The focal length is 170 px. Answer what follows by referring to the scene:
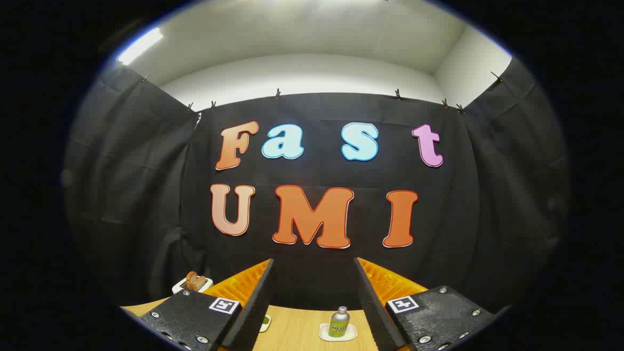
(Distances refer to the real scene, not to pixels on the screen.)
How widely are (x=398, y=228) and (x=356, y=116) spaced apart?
65.3 centimetres

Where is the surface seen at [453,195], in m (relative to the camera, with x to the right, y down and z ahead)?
(0.707, 0.095, 0.658)

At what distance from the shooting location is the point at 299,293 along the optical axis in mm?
633

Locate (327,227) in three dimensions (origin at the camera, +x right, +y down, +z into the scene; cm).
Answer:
(6.6, 25.0, 70.0)

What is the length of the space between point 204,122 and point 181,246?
89.5 centimetres

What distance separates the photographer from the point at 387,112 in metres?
0.813

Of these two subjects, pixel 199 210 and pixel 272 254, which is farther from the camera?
pixel 199 210

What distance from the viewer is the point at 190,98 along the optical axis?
114.5 cm

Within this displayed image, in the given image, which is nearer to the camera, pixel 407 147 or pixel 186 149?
pixel 407 147

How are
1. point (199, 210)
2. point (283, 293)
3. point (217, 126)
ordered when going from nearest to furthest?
point (283, 293) < point (199, 210) < point (217, 126)

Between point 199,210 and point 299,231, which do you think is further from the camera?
point 199,210

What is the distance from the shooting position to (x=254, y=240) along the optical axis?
2.402 feet

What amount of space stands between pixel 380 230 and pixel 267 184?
21.93 inches

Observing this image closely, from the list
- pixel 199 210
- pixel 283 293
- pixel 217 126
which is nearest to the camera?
pixel 283 293

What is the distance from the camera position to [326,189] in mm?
748

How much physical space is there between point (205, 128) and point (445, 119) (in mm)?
1481

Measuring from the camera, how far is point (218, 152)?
88.2 centimetres

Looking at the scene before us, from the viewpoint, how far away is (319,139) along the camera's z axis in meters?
0.815

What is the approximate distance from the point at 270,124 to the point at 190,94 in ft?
3.598

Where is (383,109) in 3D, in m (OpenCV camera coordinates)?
(0.378, -0.410, 0.821)

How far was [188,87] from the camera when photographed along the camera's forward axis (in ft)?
3.956

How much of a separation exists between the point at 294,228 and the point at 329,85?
96.4 cm

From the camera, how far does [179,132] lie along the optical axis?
0.884m
